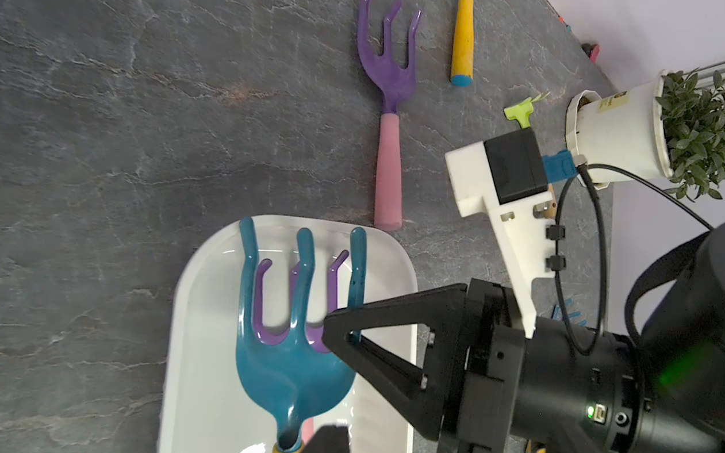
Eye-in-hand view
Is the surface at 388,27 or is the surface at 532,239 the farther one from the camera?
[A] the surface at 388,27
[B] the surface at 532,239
[A]
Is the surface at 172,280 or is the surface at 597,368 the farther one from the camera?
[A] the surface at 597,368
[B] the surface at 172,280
[B]
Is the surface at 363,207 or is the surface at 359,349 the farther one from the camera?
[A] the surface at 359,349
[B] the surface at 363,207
[B]
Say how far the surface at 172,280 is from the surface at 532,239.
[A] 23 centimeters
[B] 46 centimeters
[A]
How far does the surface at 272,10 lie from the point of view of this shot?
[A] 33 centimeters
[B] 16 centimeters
[A]
